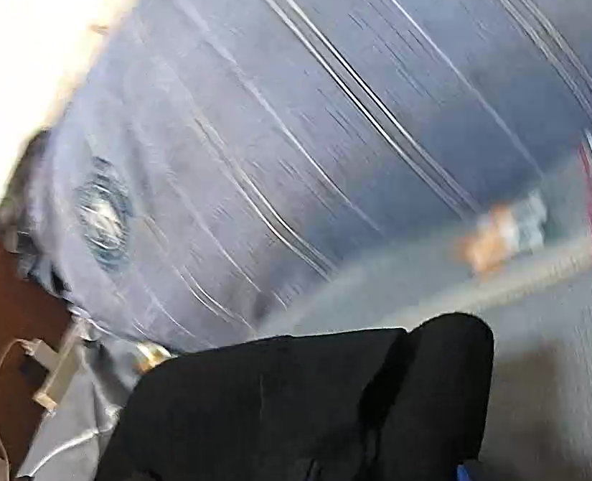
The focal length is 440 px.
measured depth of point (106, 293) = 65.1 centimeters
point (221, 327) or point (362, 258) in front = point (362, 258)
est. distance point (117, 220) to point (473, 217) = 46.2 centimeters
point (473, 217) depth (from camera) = 36.6 centimeters
